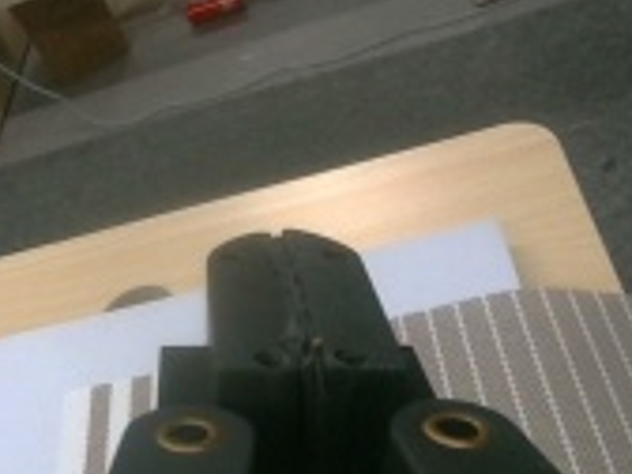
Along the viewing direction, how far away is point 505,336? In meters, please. The camera is 0.370 meters from point 505,336.
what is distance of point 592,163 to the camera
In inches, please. Close to 53.5 inches.
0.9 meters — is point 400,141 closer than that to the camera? No.
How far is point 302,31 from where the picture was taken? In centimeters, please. 187.2 centimeters from the camera.
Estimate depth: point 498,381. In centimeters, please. Around 35.5 centimeters.
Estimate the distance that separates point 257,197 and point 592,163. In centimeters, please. They're about 97.4 centimeters apart.
